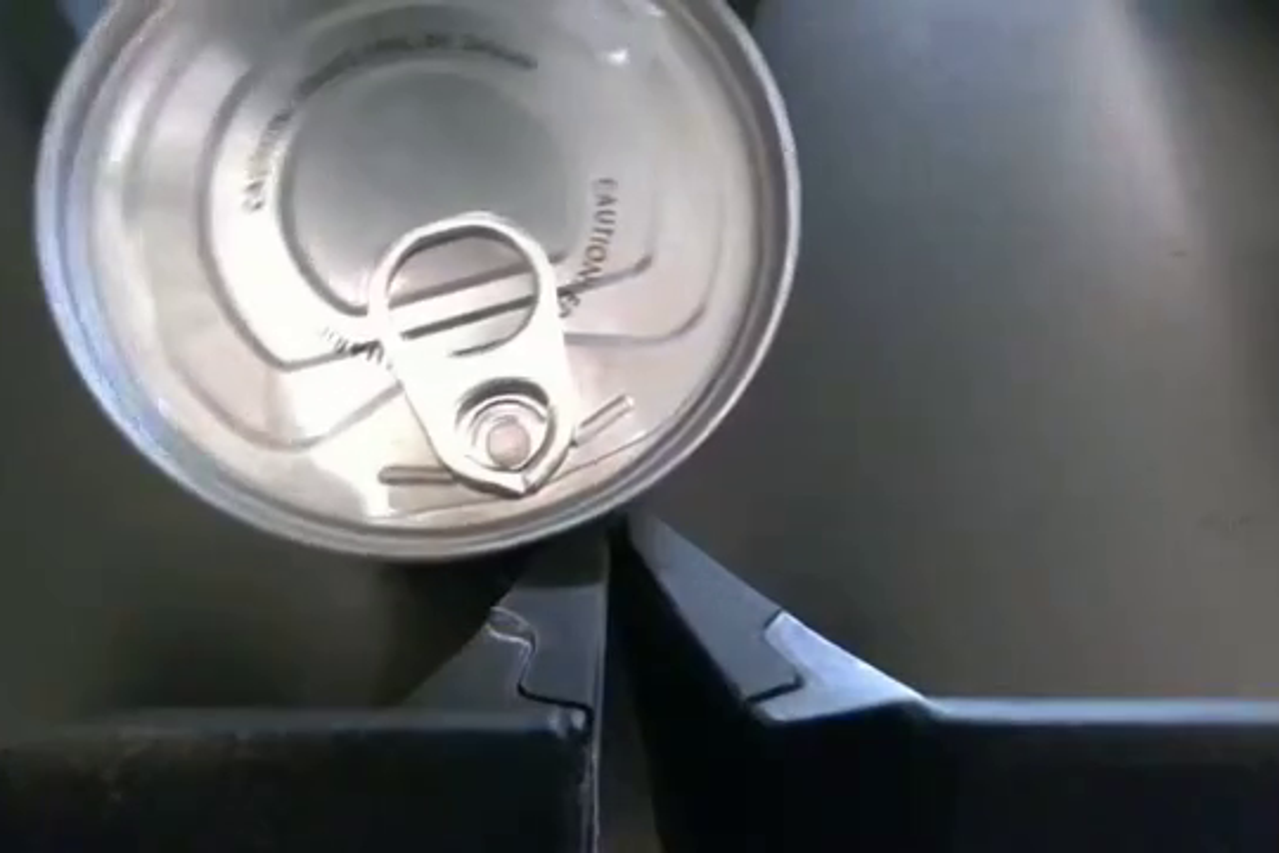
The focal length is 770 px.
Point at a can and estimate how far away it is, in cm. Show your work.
Location: (418, 216)
Edge pixels: (46, 279), (789, 279)
Span in the image = 789 − 46 = 743 px
Actual span ≈ 8.7 cm
Distance from the camera = focal length × actual span / span in the image = 770 × 8.7 / 743 = 9.0 cm
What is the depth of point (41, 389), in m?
0.12
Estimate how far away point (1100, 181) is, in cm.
13.9
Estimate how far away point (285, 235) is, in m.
0.10
